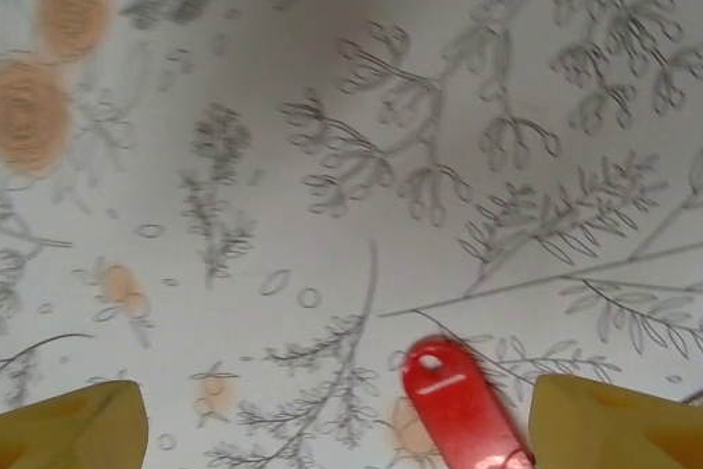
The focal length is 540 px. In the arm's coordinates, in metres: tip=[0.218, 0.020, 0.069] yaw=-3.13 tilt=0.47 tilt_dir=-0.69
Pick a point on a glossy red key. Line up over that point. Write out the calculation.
Glossy red key: at (473, 433)
Spot straight below the gripper: (412, 298)
Offset right in the picture ≈ 0.018 m
Offset up in the picture ≈ -0.035 m
Picture right, in the arm's axes = (cos(yaw), sin(yaw)) = (cos(-3.13), sin(-3.13)) = (-1.000, -0.012)
Picture up, in the arm's axes = (-sin(yaw), cos(yaw)) = (0.012, -1.000)
Move = offset right × picture right + offset up × picture up = 0.018 × (-1.000, -0.012) + (-0.035) × (0.012, -1.000) = (-0.018, 0.035) m
Target = tip + move = (0.218, 0.020) + (-0.018, 0.035) = (0.200, 0.055) m
Length of the move = √((-0.018)² + 0.035²) = 0.039 m
Already lined up (within 0.02 m)? 0.039 ≥ 0.02, so no
